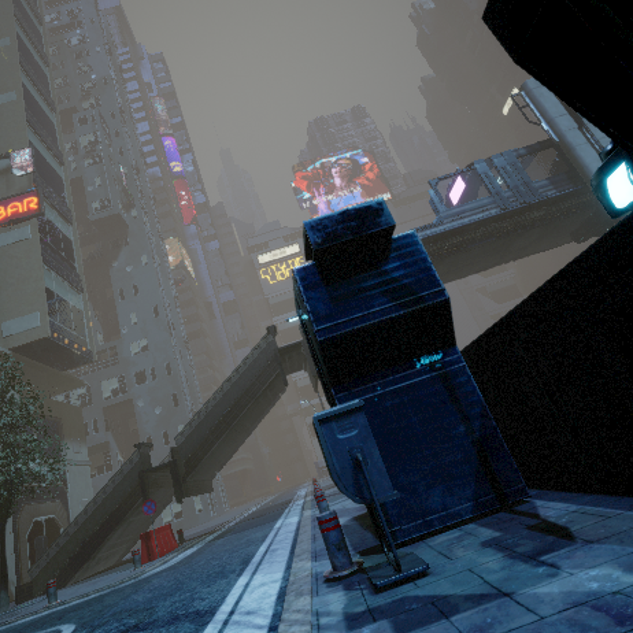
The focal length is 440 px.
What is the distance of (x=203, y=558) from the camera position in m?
10.9

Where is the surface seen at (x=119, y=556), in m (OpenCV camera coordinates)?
(-9.31, 11.24, 20.53)

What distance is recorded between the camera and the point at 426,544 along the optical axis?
497 cm

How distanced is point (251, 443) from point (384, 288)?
72.0 metres

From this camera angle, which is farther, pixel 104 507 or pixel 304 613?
pixel 104 507

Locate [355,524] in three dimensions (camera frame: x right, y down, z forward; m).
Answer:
(0.65, 3.68, 8.17)

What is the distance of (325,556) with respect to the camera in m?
6.11

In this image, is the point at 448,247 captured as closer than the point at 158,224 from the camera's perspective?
Yes

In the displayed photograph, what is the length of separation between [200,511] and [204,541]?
22.8 m

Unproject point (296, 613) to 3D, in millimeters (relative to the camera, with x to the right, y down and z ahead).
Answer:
(-194, 2553, 3953)

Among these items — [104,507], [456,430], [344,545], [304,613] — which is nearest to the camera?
[304,613]

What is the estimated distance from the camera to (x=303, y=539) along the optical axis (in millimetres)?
8277

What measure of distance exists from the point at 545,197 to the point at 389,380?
19.4 meters

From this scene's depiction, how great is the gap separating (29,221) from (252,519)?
72.2 feet

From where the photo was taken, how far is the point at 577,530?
381 centimetres

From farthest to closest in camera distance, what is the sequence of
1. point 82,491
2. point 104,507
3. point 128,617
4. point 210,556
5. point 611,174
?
1. point 82,491
2. point 104,507
3. point 210,556
4. point 128,617
5. point 611,174

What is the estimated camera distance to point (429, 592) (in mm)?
3489

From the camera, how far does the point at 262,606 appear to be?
4709mm

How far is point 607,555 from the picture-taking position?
3121 mm

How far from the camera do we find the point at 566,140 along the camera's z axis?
21531 mm

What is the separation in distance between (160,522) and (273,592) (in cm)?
3613

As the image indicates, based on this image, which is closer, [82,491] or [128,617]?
[128,617]

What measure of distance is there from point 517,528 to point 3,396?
18802 mm
